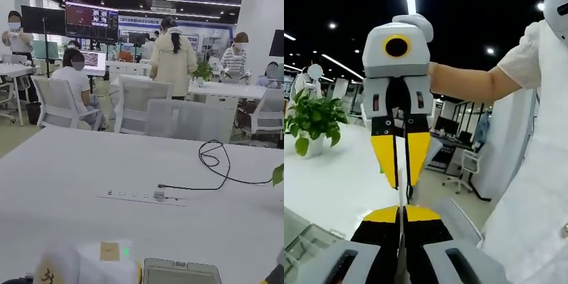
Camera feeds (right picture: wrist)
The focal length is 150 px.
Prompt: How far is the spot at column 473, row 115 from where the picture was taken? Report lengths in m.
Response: The spot at column 473, row 115 sits about 4.966 m away.

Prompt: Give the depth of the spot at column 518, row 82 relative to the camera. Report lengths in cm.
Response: Around 28.8 cm.

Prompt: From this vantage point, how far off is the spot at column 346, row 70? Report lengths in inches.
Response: Estimated at 174.4 in.

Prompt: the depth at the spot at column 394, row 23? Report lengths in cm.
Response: Somewhere near 12.9 cm.

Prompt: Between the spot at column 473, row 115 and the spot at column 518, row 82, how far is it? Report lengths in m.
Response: Estimated: 4.975 m.

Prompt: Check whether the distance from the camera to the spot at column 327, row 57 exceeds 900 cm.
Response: no

